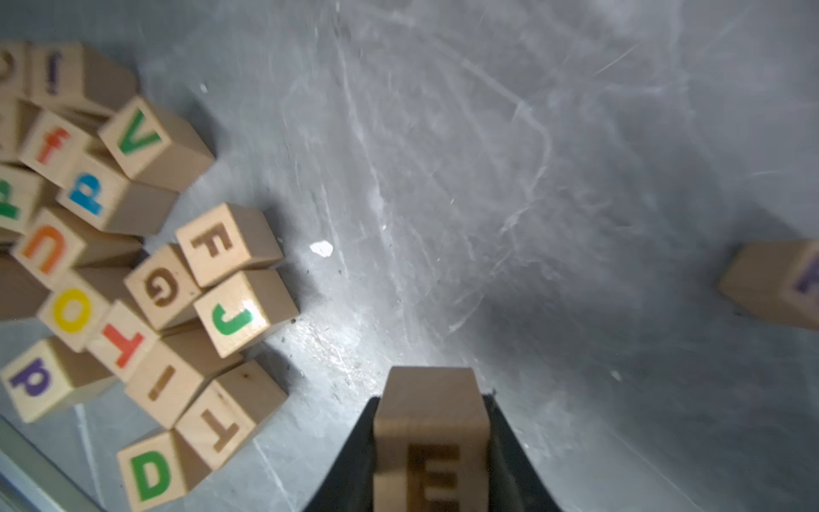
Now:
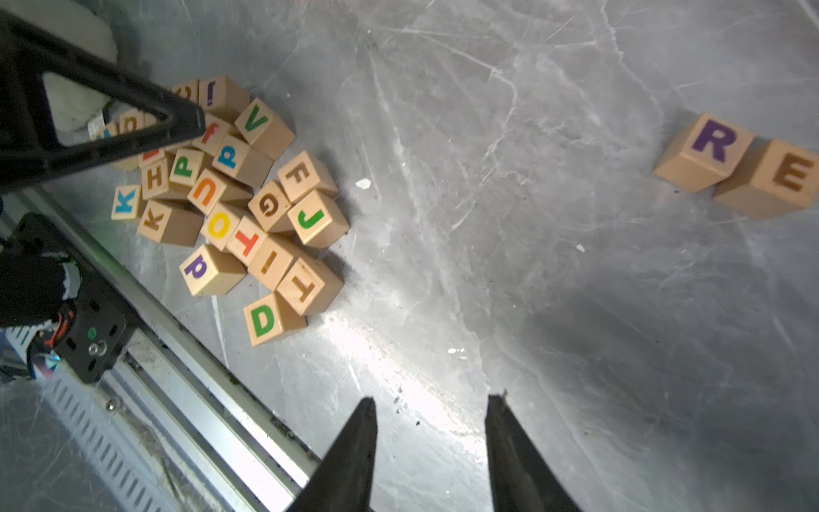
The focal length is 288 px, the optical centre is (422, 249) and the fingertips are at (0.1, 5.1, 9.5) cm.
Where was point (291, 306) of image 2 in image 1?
[199, 456]
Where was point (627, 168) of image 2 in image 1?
[683, 275]
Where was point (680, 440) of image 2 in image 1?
out of view
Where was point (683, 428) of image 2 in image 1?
out of view
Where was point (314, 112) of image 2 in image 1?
[246, 123]
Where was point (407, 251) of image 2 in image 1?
[383, 356]
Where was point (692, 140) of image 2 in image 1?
[795, 277]
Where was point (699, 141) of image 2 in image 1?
[803, 279]
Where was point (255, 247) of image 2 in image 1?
[137, 355]
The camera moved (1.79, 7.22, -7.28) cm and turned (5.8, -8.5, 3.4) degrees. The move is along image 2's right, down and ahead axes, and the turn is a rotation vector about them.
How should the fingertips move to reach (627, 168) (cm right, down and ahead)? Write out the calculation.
Same point in image 1: (683, 275)
Lens distortion: small
With the camera's turn undone = (683, 275) rotated by (-5.8, 8.5, -3.4) degrees = (780, 292)
Parallax in x = 780 - 627 = 153 px
Pixels from centre = 780 - 422 = 358 px
Depth = (focal length * move right - pixels from centre * move ahead) / parallax = (288 * 1.79 - 358 * (-7.28)) / 153 = (515.52 - (-2606.24)) / 153 = 3121.76 / 153 = 20.4 cm
Right of the camera ≈ 14.5 cm
Down from the camera ≈ -5.4 cm
From the fingertips = (right, down, depth) - fingertips = (14.5, -5.4, 20.4) - (0.1, 5.1, 9.5) = (14.4, -10.5, 10.9) cm
Between the fingers? no
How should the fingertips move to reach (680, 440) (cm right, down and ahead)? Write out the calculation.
Same point in image 1: out of view, so can't triangulate
Depth ≈ 17.8 cm
Right of the camera ≈ 16.0 cm
Down from the camera ≈ 11.1 cm
From the fingertips = (right, down, depth) - fingertips = (16.0, 11.1, 17.8) - (0.1, 5.1, 9.5) = (15.9, 6.0, 8.3) cm
Between the fingers? no
